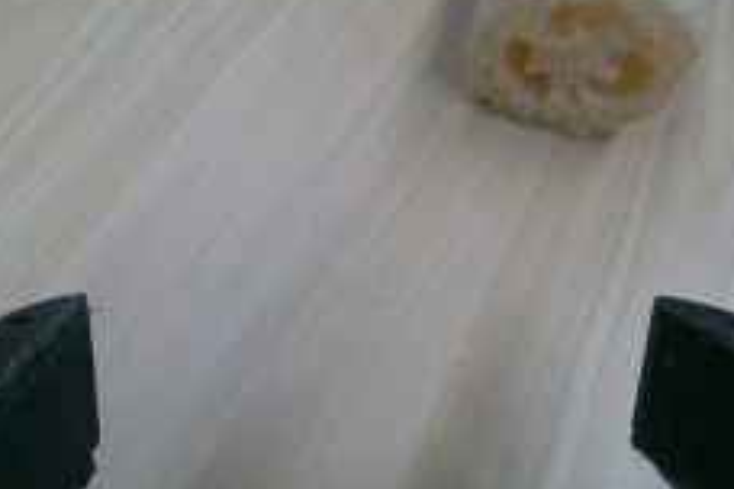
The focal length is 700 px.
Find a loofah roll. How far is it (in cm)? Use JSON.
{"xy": [593, 11], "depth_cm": 13.7}
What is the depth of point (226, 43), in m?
0.183
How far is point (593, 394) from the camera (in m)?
0.141
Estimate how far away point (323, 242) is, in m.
0.155
